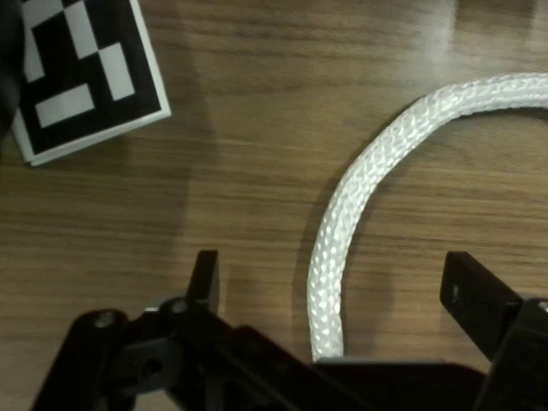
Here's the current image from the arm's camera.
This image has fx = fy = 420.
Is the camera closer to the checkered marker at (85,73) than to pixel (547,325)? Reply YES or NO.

NO.

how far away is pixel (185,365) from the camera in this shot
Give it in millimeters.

About 114 mm.

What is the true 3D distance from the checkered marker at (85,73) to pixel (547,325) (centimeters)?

About 16.2 cm.

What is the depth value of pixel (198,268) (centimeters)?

About 13.8 cm.

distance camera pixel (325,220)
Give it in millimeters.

About 176 mm.

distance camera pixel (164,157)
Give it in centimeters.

About 17.4 cm.

